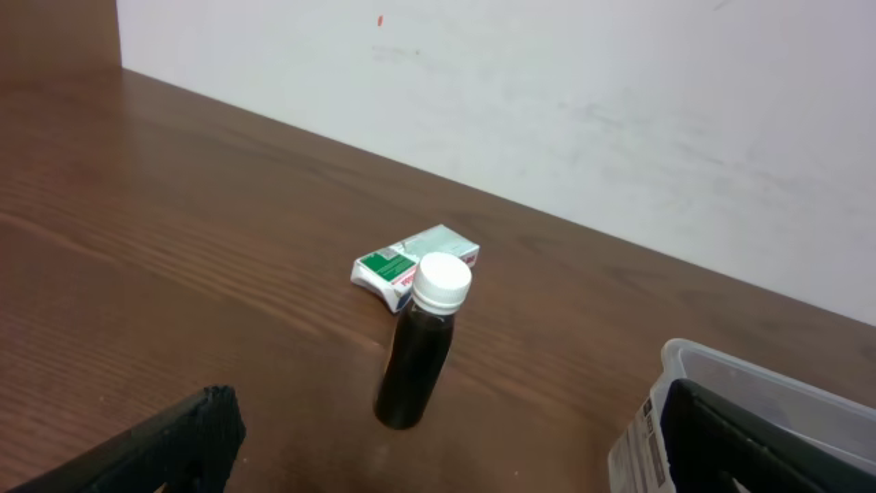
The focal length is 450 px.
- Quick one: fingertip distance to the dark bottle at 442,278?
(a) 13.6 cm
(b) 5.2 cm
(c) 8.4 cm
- (a)
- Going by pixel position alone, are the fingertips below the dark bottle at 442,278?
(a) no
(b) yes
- (b)
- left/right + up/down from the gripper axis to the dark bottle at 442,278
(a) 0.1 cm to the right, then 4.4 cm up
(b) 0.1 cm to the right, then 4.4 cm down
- (b)
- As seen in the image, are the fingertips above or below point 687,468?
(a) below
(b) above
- (b)
